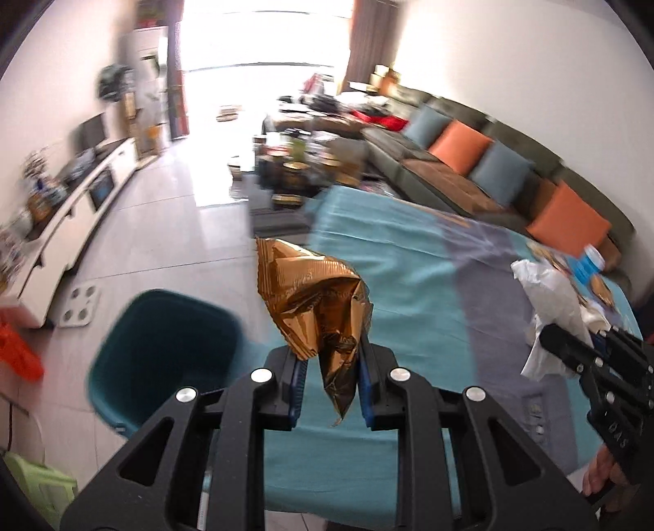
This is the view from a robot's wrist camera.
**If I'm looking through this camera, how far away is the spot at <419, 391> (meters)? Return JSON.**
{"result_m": 0.07}

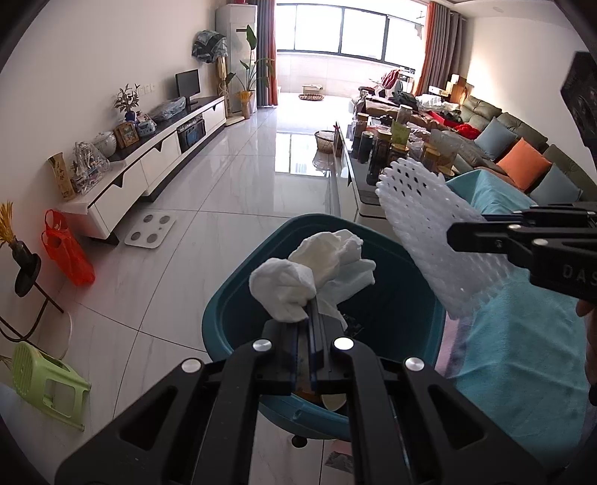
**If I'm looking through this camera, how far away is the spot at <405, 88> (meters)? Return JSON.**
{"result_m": 2.75}

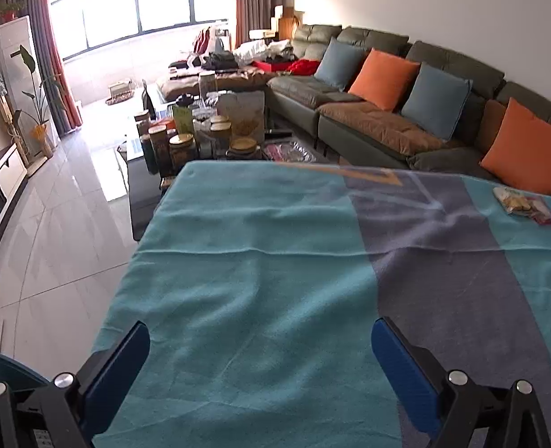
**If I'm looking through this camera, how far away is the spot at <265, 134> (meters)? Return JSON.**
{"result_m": 1.07}

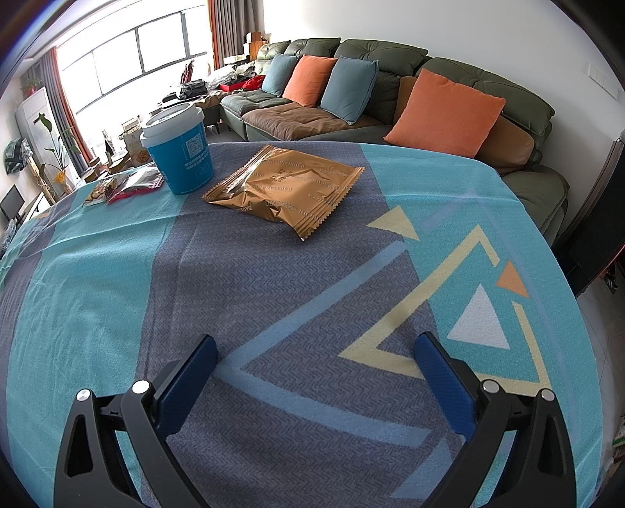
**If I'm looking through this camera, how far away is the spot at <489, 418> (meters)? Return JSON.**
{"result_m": 0.05}

